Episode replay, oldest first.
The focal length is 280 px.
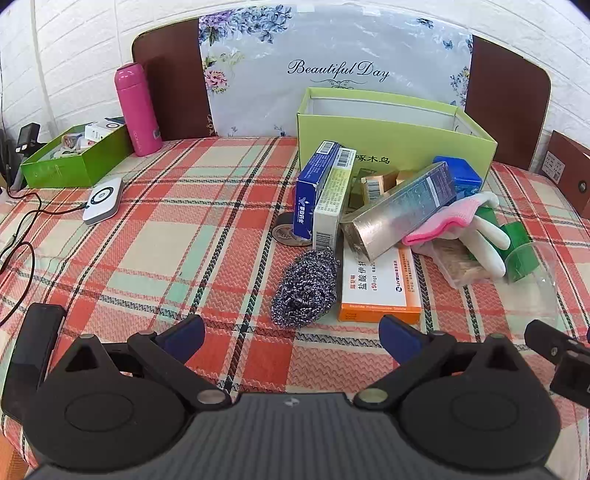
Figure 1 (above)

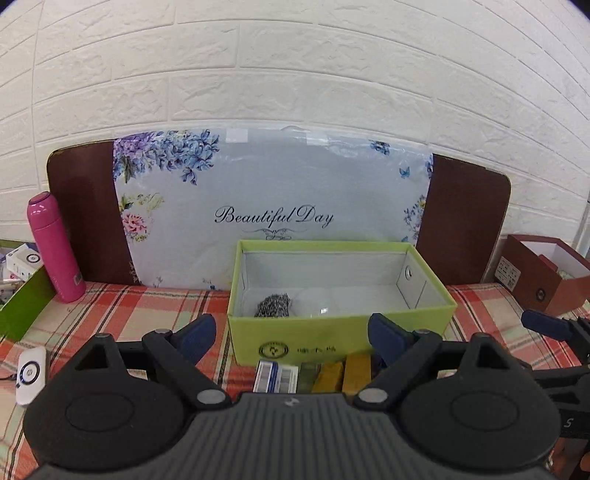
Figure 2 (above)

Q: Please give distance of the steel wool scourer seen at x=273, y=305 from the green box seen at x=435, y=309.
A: 20.8 cm
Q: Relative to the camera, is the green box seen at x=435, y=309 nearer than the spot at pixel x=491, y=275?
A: yes
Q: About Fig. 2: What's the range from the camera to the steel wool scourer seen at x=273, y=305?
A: 36.2 cm
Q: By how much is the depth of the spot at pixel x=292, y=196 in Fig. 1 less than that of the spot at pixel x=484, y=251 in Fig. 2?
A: 12.2 cm
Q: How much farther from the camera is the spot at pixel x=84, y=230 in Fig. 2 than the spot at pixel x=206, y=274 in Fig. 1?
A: 12.0 cm
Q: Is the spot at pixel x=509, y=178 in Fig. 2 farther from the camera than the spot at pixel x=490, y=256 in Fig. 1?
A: yes
